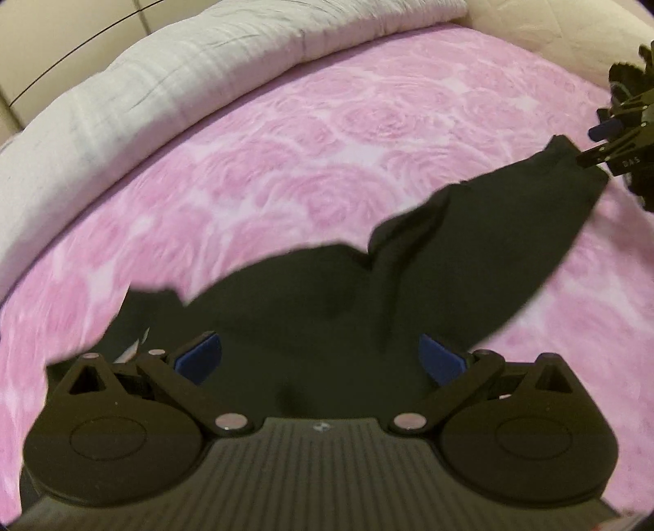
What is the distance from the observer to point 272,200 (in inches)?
12.87

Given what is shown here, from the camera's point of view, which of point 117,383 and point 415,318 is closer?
point 117,383

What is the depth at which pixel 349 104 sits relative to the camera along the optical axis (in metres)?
0.416

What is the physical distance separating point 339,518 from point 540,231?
320mm

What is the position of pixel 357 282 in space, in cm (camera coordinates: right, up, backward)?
(2.8, -1.7, -24.7)

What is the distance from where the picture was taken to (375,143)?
0.359m

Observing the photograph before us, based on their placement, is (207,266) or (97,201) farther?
(97,201)

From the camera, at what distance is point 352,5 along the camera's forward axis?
0.466m

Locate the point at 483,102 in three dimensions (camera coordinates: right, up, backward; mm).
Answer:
(259, 258, -392)

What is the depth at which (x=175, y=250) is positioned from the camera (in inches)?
12.19

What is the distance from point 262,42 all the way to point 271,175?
288 mm

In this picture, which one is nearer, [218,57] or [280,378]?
[280,378]

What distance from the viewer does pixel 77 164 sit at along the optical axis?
1.128ft

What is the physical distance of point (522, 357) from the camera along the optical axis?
200mm

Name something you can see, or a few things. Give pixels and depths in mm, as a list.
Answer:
- pink rose-patterned bedspread (327, 135): 379 mm
- folded grey-white duvet (164, 82): 383 mm

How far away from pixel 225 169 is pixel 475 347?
349 millimetres

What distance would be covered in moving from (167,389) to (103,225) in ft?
1.348

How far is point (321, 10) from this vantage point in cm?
45.2
